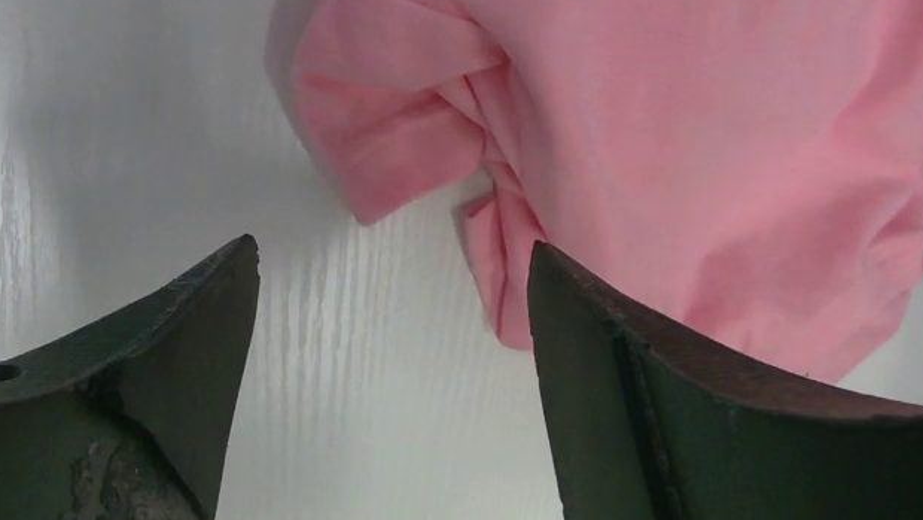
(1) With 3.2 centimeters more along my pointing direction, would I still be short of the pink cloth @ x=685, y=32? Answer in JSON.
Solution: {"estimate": true}
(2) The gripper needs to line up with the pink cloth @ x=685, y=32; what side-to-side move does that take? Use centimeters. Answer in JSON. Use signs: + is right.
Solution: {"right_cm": 8.5}
